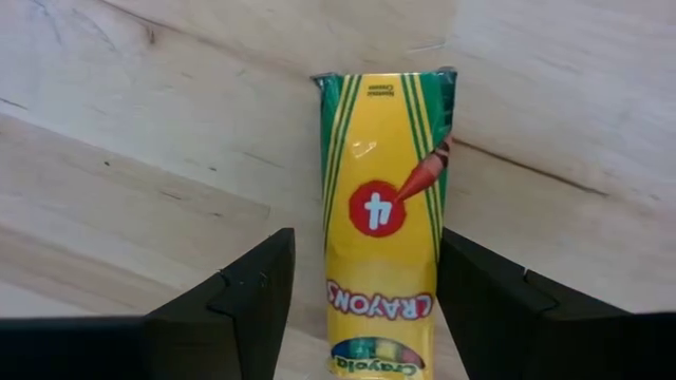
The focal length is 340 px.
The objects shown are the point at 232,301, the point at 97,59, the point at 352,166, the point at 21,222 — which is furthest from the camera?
the point at 21,222

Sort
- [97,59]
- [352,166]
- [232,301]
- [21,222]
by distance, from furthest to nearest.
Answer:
[21,222] → [97,59] → [352,166] → [232,301]

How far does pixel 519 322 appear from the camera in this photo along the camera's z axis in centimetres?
6.3

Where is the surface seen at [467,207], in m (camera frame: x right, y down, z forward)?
(0.043, 0.007, 0.114)

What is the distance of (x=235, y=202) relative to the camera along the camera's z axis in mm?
124

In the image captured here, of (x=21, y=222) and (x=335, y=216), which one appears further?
(x=21, y=222)

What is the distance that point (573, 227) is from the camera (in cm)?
11.2

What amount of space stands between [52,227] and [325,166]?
0.122 metres

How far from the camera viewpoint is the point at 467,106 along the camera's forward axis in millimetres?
105

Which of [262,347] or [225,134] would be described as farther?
[225,134]

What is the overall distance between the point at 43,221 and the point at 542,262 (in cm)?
19.0

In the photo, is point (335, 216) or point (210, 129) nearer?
point (335, 216)

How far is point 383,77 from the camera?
0.287 feet

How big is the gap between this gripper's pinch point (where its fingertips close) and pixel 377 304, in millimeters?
19

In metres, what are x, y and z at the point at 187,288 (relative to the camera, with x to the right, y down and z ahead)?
(-0.060, 0.041, 0.139)

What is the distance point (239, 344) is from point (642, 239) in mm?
127

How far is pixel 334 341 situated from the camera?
0.340 ft

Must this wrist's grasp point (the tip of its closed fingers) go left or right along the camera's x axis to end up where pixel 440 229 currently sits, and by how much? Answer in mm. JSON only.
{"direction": "right", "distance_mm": 19}

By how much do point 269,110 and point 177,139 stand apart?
3.5 cm

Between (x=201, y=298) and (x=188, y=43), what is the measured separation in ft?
0.274

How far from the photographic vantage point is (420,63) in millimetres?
102

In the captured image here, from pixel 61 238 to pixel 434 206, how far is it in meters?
0.146

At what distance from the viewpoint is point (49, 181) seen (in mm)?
131

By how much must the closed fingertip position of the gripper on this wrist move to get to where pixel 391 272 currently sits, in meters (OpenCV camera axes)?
(0.005, 0.005, -0.013)

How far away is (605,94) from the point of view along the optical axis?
0.324 feet

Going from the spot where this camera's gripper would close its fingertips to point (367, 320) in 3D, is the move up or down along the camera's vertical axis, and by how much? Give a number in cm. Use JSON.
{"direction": "down", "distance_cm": 2.0}

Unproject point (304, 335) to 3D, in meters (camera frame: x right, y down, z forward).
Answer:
(-0.013, 0.060, 0.139)
